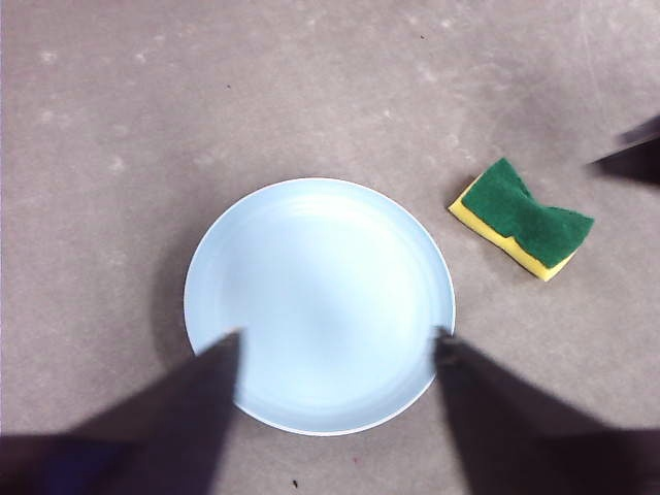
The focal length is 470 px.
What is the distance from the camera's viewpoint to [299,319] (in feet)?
1.175

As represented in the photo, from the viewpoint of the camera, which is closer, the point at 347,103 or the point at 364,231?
the point at 364,231

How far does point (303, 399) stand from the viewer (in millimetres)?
331

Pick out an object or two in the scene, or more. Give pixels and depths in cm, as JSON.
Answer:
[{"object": "cloth", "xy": [523, 218], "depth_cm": 39.4}, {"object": "plate", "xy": [320, 304], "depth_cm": 36.5}]

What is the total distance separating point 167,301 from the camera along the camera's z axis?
356 mm

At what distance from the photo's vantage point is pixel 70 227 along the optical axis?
371mm

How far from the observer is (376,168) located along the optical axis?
43.7 cm

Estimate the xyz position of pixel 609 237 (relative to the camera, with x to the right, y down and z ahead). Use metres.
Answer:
(0.254, -0.010, 0.440)

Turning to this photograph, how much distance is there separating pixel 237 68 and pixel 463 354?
0.431m

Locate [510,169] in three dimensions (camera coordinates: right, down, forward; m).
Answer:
(0.155, -0.071, 0.420)

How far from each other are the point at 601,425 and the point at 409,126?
41.4cm

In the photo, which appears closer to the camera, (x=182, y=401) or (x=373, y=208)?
(x=182, y=401)

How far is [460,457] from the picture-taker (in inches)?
4.41

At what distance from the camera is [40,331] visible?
333 mm

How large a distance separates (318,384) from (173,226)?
0.173m

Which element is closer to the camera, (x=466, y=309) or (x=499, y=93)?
(x=466, y=309)

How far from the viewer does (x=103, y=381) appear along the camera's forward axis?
32.4 centimetres

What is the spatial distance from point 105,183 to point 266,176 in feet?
0.435
